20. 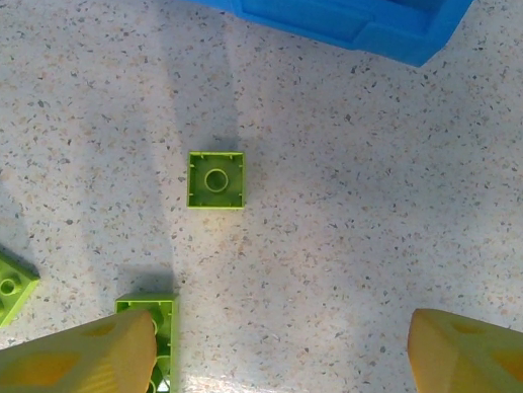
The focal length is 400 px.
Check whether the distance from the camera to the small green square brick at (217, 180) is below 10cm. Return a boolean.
false
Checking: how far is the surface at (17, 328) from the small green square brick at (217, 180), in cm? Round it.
Around 15cm, point to point.
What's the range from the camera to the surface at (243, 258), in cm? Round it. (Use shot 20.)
It's 24cm away.
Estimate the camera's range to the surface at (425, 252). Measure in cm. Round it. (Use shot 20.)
The surface at (425, 252) sits about 24cm away.
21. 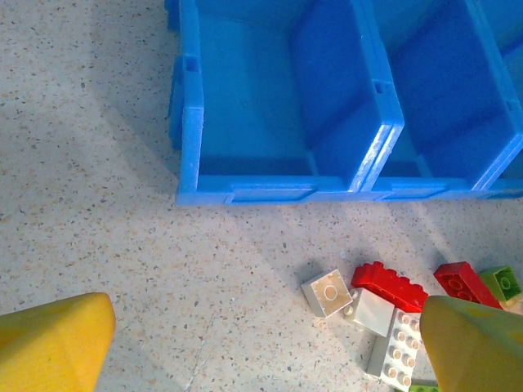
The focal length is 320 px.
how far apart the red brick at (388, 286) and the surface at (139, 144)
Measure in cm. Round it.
It's about 26cm.
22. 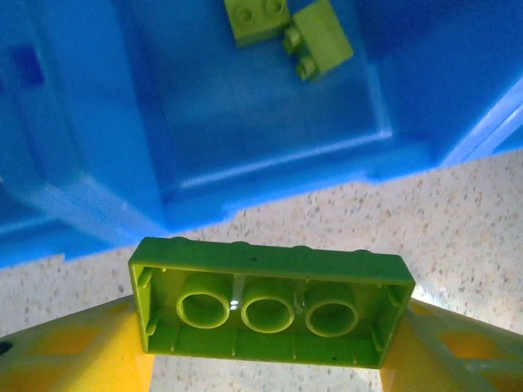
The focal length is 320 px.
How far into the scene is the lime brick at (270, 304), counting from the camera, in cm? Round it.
Roughly 9cm.
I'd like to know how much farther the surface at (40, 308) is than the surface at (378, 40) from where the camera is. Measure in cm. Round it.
That's about 3cm.
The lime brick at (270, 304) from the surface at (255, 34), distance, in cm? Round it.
Close to 15cm.
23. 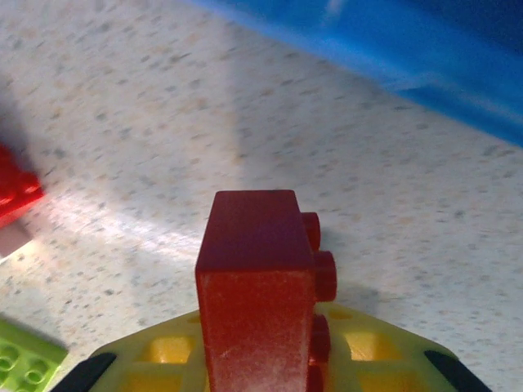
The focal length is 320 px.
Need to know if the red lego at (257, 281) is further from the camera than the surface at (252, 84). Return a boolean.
false
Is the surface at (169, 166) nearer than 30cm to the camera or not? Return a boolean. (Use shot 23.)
true
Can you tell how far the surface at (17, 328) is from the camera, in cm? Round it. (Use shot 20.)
24cm or so.
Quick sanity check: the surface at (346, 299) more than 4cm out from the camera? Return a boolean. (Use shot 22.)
true
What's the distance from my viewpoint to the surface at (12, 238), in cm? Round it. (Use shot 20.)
Estimated at 24cm.
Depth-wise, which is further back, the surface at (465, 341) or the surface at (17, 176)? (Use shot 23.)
Farther: the surface at (465, 341)
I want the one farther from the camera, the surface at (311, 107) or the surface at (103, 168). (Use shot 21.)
The surface at (311, 107) is the more distant one.
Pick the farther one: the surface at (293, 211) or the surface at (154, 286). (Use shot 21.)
The more distant is the surface at (293, 211).
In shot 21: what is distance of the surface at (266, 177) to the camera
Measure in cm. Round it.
Close to 26cm.
